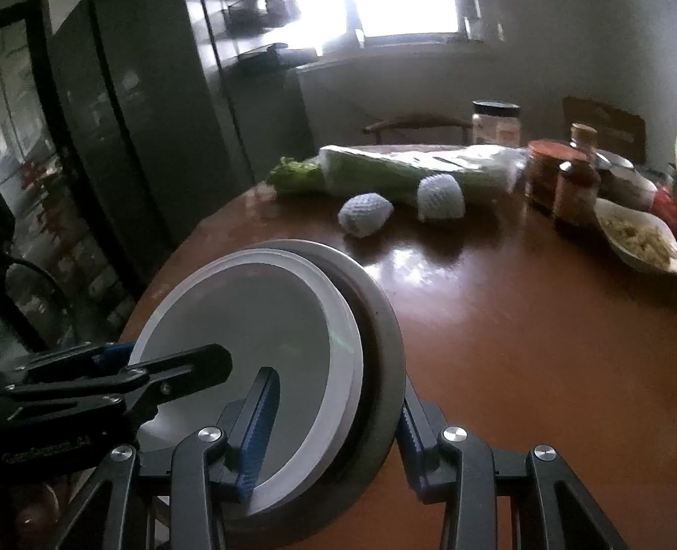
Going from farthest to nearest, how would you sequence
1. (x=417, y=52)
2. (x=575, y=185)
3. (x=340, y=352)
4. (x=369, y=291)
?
(x=417, y=52), (x=575, y=185), (x=369, y=291), (x=340, y=352)

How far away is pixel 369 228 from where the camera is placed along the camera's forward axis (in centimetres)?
37.7

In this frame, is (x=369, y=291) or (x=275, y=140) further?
(x=275, y=140)

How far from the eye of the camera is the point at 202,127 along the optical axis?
2.683 ft

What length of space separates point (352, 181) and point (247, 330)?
0.352m

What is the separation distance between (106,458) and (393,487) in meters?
0.172

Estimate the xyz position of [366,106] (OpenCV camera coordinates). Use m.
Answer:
(0.127, -0.765, 1.247)

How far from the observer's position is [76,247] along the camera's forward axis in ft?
4.032

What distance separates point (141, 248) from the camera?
4.269ft

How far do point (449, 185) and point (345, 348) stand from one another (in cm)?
31.8

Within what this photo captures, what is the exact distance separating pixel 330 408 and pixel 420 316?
0.210 meters

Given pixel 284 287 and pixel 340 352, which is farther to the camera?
pixel 284 287

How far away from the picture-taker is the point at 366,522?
14.6cm

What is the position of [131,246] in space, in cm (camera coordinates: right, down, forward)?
(-106.5, -16.5, 132.5)

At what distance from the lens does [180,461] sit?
2.36 inches

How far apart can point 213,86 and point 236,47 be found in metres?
0.217

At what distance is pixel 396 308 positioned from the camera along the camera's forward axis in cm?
28.8

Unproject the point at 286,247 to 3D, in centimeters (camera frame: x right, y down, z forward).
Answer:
(-2.4, -1.2, 13.8)

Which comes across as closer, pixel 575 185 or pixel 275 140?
pixel 575 185

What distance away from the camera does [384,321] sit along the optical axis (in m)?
0.105

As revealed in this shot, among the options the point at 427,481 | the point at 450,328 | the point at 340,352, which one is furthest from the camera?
the point at 450,328

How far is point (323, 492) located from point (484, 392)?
0.178 metres

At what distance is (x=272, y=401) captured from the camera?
0.097 meters
